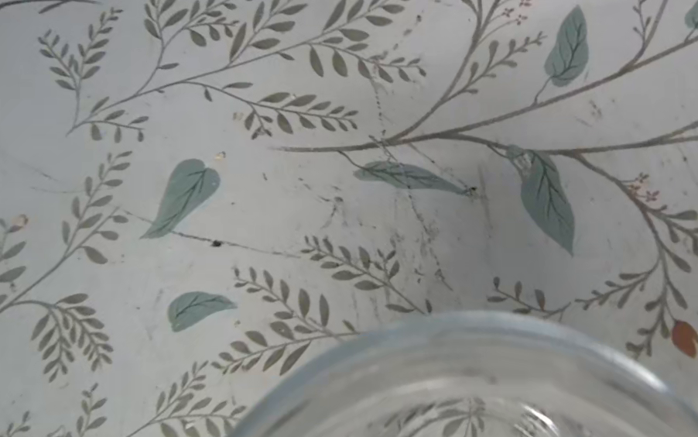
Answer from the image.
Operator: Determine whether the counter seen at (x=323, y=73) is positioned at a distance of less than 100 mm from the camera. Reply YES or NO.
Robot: NO
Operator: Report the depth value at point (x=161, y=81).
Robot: 224 mm
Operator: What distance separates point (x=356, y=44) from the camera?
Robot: 203 mm
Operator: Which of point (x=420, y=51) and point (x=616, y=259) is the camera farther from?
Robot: Point (x=420, y=51)
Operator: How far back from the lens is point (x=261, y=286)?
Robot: 190 mm
